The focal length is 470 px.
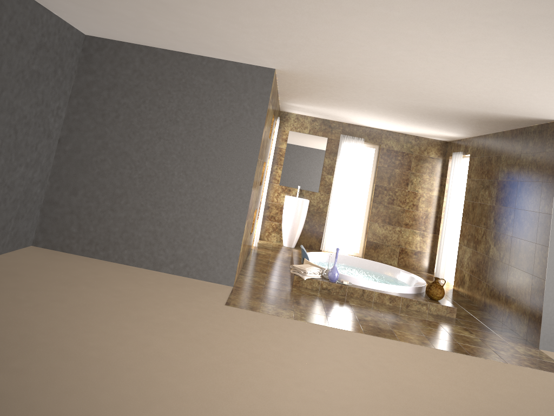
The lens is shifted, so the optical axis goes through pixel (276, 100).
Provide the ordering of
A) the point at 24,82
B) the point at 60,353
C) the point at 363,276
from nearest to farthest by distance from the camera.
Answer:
1. the point at 60,353
2. the point at 24,82
3. the point at 363,276

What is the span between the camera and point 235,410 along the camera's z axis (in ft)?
8.53

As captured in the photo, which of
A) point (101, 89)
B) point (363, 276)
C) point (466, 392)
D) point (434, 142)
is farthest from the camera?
point (434, 142)

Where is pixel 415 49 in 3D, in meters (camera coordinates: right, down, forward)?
(1.12, -0.41, 3.80)

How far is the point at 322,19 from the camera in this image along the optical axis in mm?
3508

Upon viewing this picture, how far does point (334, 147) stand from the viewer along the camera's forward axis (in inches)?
361

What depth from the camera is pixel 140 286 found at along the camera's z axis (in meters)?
4.53

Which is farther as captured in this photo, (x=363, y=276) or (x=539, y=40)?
(x=363, y=276)

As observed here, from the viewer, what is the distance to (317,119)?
9.26m

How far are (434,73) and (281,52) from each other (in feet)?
4.87

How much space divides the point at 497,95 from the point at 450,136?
372 cm

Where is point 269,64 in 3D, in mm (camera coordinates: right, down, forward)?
(-84, -408, 5363)

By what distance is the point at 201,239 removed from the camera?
5.25 m

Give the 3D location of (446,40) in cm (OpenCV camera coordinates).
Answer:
(125, -44, 344)

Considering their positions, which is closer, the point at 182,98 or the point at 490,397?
the point at 490,397

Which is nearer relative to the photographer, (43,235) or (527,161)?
(43,235)

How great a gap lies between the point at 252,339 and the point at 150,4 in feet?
9.36

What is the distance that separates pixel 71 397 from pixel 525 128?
5858 millimetres

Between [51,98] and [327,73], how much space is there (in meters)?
3.05

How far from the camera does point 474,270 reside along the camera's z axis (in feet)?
22.7

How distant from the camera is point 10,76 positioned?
4347 millimetres

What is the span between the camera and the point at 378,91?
5714mm

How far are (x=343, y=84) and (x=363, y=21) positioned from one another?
2314 mm
